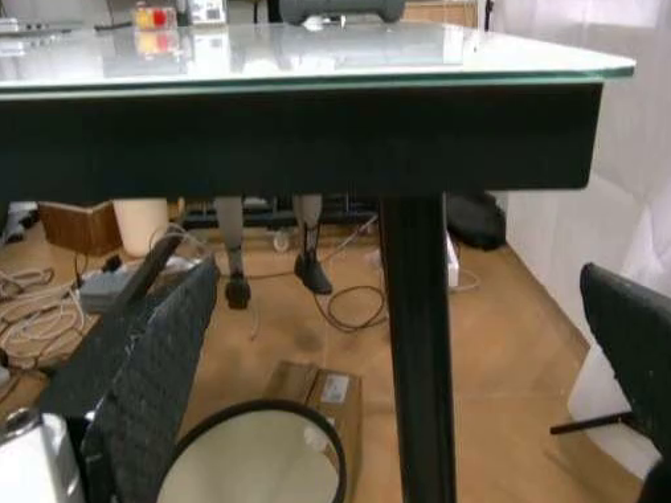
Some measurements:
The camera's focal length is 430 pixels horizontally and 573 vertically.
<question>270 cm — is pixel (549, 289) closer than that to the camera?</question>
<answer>Yep</answer>
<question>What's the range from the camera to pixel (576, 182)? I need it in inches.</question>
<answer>8.2 in</answer>
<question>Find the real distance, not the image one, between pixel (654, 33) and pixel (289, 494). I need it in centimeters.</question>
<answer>109.0 cm</answer>
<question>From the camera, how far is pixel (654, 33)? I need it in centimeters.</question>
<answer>95.6 cm</answer>
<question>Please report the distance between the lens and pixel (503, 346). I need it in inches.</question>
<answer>54.6 in</answer>
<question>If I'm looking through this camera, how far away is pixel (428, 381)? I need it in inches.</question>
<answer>12.3 in</answer>
